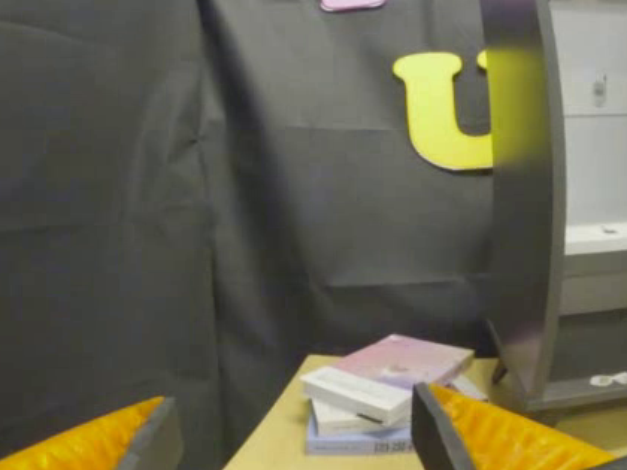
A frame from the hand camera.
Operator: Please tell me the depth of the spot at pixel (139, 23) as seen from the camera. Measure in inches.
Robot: About 37.9 in from the camera.
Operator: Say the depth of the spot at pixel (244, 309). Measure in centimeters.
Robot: Depth: 120.2 cm.
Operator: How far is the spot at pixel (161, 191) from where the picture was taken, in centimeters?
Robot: Looks like 105.4 cm.
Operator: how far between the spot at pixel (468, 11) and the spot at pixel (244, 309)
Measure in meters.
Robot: Around 1.059 m.
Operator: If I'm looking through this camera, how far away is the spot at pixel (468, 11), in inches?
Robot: It's roughly 42.4 in from the lens.
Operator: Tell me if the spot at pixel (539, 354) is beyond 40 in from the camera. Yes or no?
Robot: no
